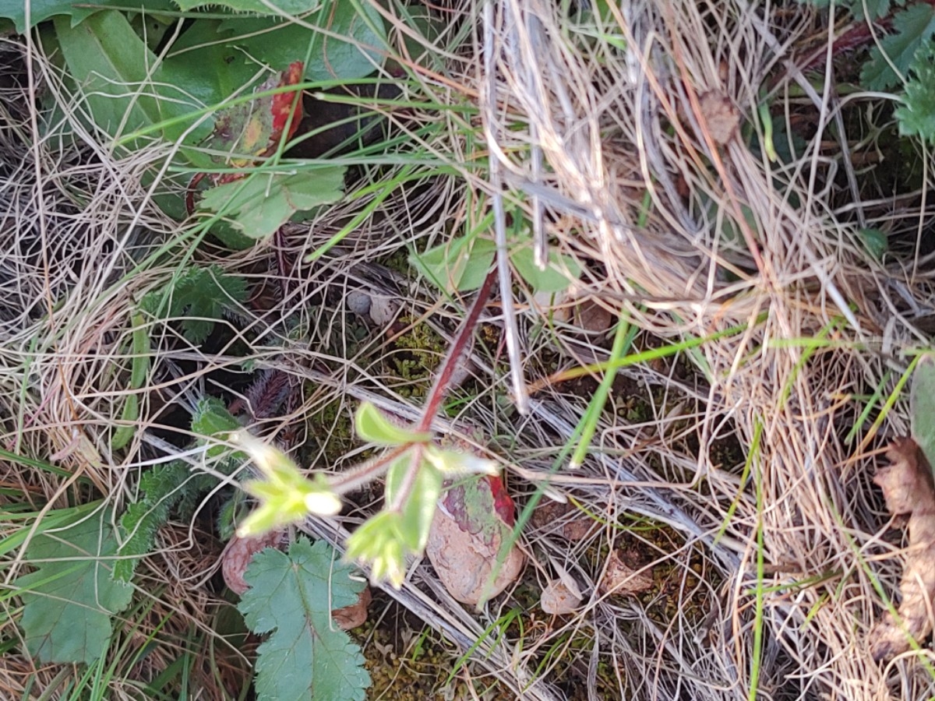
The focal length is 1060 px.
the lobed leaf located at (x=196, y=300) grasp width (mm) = 13
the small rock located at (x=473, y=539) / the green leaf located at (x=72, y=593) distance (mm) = 75
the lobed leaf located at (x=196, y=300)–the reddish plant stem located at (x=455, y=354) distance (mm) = 56
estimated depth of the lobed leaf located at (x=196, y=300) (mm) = 190
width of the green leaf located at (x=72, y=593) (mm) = 21
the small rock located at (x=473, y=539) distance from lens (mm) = 181
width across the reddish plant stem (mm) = 2
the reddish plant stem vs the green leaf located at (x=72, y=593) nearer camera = reddish plant stem
